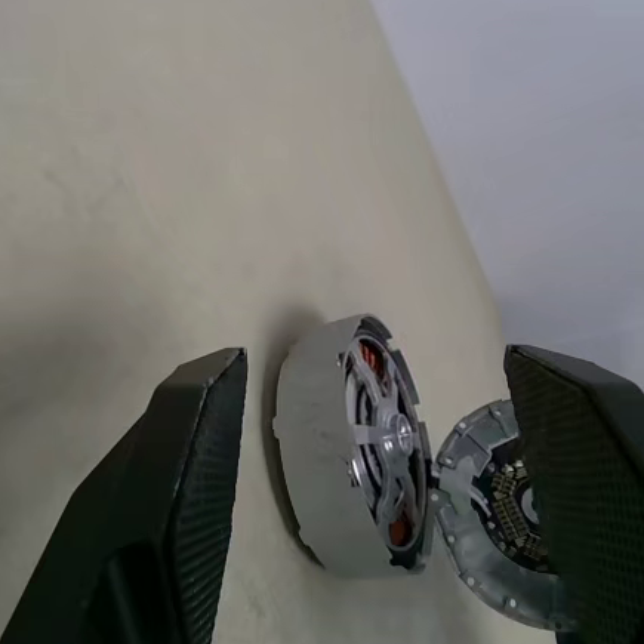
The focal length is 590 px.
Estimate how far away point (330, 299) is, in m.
0.27
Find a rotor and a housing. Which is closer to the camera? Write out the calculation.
Rotor: at (382, 434), depth ≈ 20.3 cm
Housing: at (350, 467), depth ≈ 17.7 cm
Comparison: 17.7 < 20.3
Answer: housing
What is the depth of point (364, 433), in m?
0.19
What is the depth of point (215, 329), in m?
0.18
